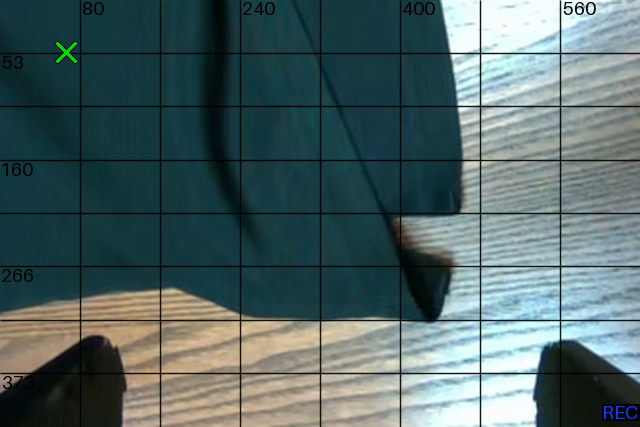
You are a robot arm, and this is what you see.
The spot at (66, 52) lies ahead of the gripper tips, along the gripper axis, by 192 millimetres.
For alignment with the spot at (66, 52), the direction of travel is left.
